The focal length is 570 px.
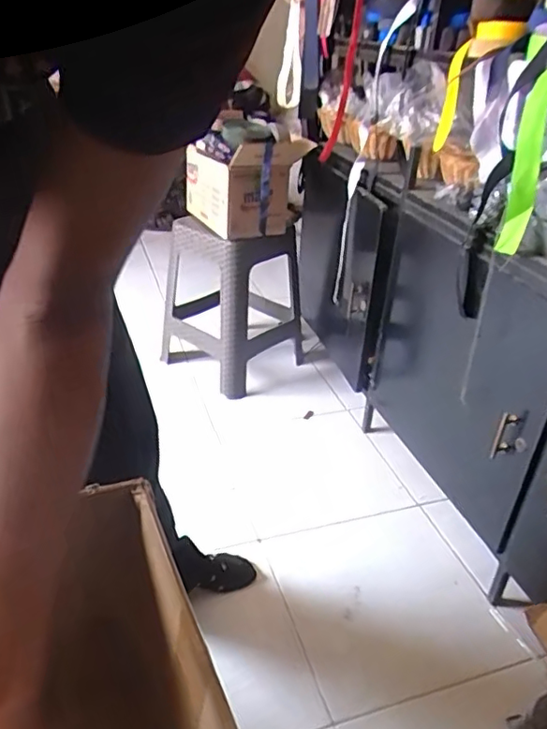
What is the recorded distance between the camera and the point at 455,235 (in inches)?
42.41

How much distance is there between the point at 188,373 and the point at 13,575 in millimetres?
1422

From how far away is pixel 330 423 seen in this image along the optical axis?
1624 mm

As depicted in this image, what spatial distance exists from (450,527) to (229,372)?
72.6 centimetres

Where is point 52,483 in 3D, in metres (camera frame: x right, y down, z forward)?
(-0.123, 0.066, 0.319)

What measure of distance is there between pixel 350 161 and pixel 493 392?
725 millimetres

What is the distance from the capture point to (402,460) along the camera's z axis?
1.439m

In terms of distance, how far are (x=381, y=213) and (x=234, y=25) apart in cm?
106.7

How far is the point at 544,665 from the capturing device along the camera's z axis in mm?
1002

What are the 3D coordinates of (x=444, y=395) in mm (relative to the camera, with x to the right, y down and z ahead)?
(438, 80, 1465)

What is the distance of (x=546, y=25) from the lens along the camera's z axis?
0.788 meters

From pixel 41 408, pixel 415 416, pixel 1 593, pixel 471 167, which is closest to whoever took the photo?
pixel 1 593

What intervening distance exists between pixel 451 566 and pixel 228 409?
0.744 m

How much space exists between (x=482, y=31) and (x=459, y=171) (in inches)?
9.62

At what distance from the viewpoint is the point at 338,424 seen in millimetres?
1617

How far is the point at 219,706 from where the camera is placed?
0.310 meters

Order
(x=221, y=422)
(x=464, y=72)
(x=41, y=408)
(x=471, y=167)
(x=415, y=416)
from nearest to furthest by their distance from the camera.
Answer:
(x=41, y=408) < (x=464, y=72) < (x=471, y=167) < (x=415, y=416) < (x=221, y=422)

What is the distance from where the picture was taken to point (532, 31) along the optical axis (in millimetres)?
823

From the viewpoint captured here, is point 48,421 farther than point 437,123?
No

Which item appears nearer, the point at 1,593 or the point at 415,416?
the point at 1,593

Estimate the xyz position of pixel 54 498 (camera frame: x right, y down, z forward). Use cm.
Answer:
(-12.2, 7.4, 31.8)

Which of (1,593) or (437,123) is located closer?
(1,593)

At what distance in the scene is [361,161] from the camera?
53.81 inches
